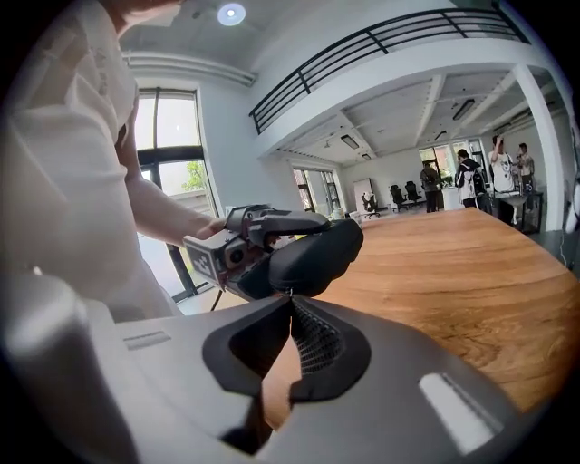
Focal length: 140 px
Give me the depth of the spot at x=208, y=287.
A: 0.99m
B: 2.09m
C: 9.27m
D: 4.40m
B: 2.09m
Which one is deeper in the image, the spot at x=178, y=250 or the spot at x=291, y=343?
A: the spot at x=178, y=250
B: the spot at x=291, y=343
A: the spot at x=178, y=250
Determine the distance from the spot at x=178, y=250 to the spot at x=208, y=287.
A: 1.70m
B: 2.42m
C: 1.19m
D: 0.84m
D: 0.84m
